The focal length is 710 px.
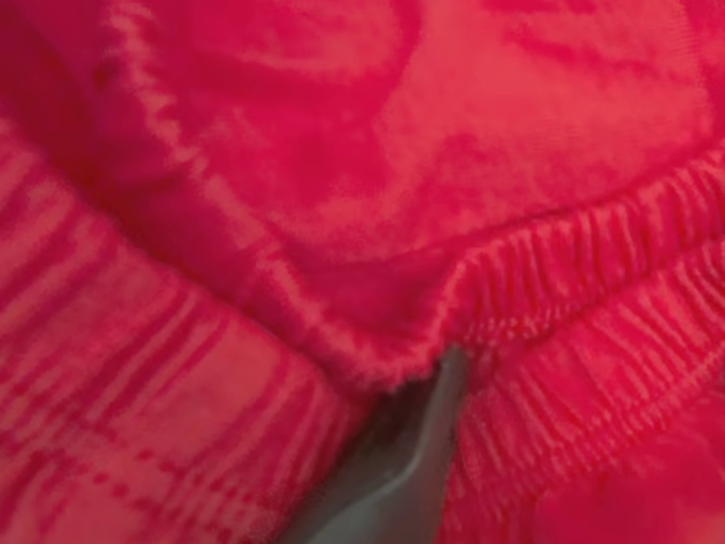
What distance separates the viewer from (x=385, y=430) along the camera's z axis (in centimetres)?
8.6

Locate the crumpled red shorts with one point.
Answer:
(304,48)

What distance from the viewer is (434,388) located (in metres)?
0.089

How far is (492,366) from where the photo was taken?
95mm

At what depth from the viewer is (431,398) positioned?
88 mm

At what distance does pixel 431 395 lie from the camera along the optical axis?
89mm
